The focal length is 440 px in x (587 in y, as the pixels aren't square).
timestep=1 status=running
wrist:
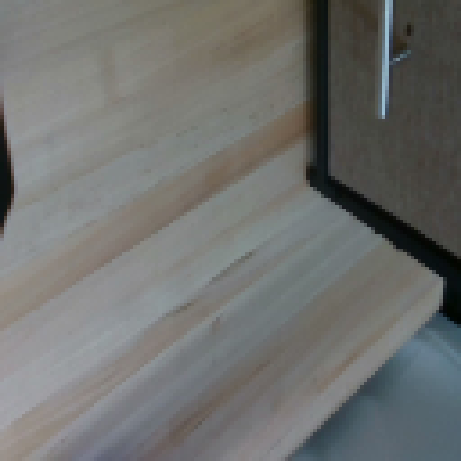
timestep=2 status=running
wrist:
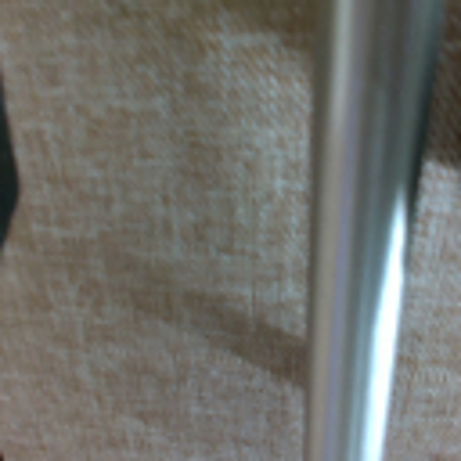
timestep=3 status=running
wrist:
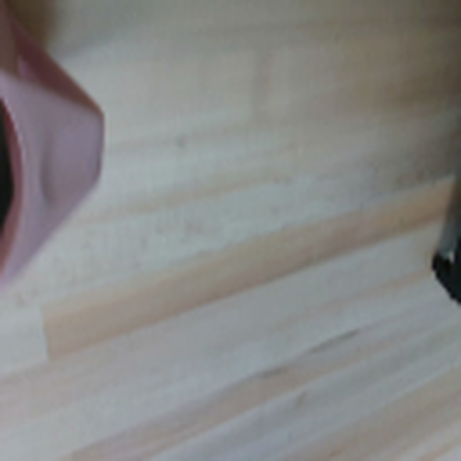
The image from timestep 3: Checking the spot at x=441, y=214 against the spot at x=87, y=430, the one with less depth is the spot at x=87, y=430.
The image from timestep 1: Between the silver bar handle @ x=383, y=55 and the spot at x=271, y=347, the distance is 31.1 centimeters.
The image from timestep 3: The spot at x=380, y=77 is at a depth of 33.8 centimeters.
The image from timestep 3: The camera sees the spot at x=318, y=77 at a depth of 31.4 centimeters.
